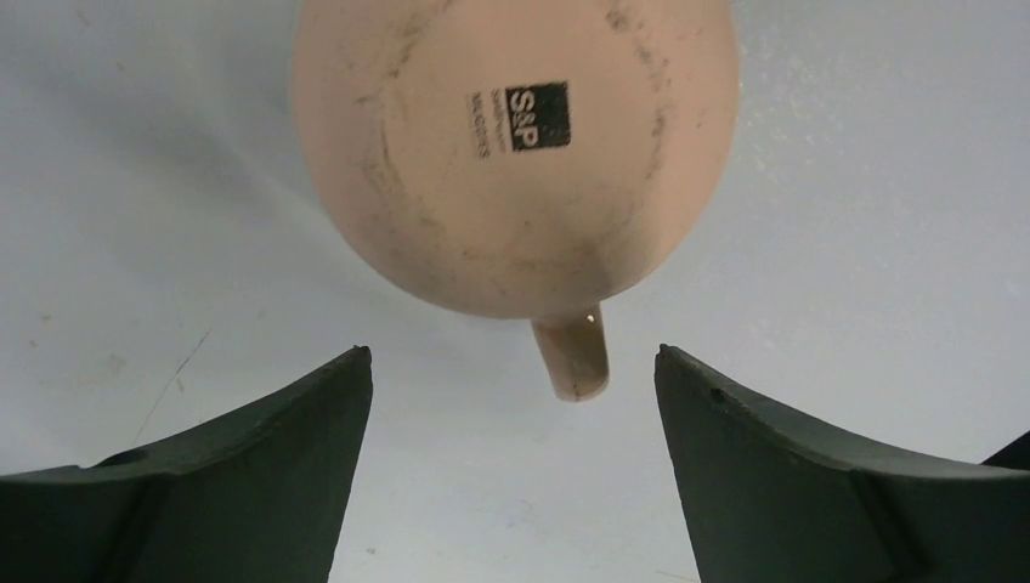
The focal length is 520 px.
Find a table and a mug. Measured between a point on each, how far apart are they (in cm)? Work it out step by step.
Table: at (850, 182), depth ≈ 18.9 cm
Mug: at (516, 146), depth ≈ 9.1 cm
Difference across the image ≈ 12.2 cm
Depth difference = 18.9 - 9.1 = 9.8 cm
Straight-line distance = sqrt(difference across the image^2 + depth difference^2) = sqrt(12.2^2 + 9.8^2) = 15.6 cm
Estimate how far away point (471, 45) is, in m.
0.086
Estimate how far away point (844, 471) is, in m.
0.063
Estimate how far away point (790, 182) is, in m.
0.187
